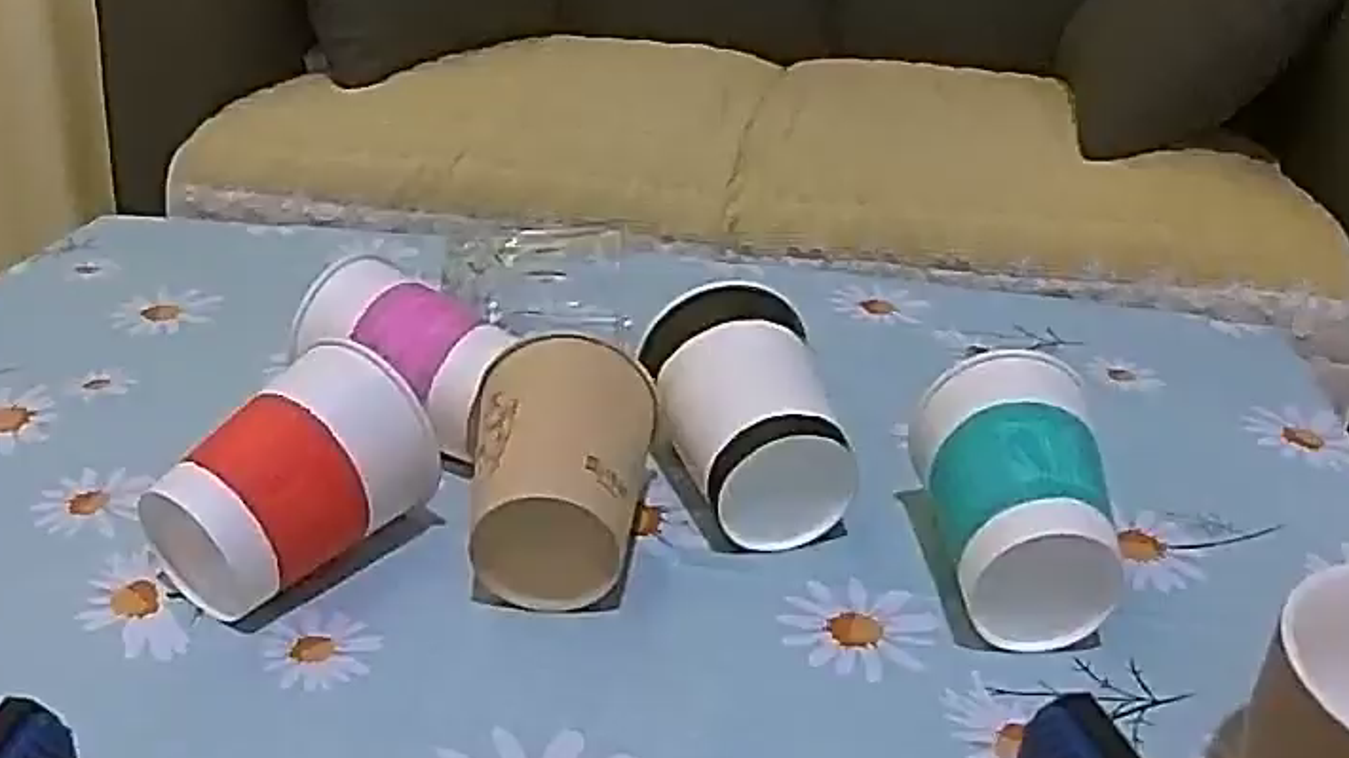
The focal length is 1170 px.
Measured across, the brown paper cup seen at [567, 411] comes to 6 cm.
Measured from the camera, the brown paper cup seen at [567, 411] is 40 cm away.
